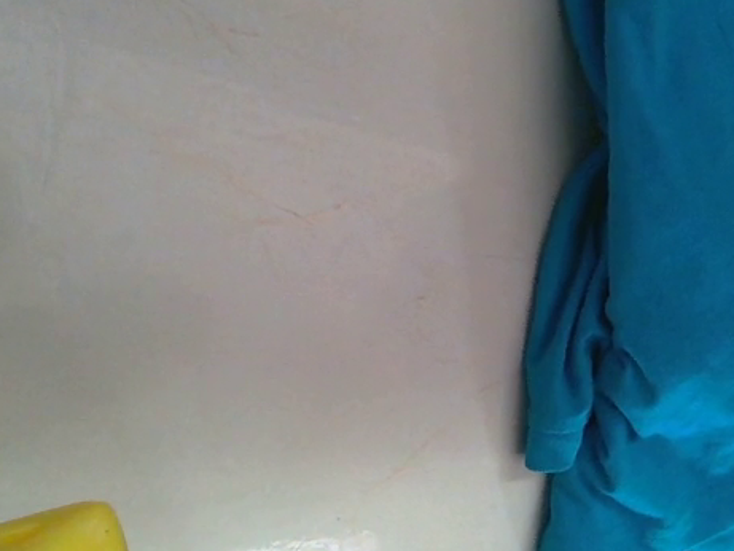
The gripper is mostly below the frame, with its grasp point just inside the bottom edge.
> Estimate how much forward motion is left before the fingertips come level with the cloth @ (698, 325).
12.5cm.
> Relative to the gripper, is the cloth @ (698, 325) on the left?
No.
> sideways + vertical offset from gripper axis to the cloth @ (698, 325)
Right 9.4cm; down 3.1cm.
